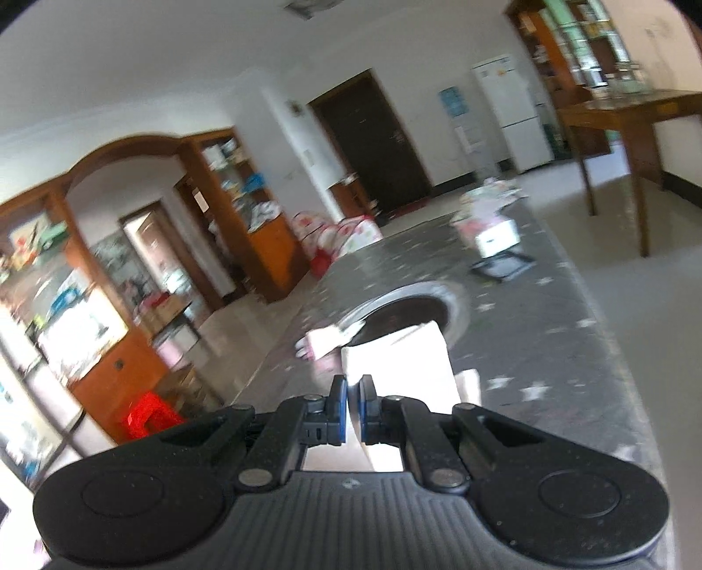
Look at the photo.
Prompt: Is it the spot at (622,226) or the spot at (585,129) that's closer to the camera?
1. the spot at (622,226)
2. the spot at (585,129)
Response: 1. the spot at (622,226)

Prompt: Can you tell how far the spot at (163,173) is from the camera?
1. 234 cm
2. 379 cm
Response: 2. 379 cm

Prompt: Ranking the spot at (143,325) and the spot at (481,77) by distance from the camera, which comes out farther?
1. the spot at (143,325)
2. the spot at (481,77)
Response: 1. the spot at (143,325)

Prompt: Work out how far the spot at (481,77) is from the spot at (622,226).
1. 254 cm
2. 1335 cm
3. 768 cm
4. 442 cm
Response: 1. 254 cm

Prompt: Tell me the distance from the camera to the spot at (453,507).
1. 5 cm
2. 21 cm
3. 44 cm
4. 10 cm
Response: 1. 5 cm

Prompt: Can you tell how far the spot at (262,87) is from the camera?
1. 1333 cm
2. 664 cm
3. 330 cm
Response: 3. 330 cm

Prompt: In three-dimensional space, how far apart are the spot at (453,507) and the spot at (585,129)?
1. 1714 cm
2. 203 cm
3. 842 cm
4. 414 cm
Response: 4. 414 cm

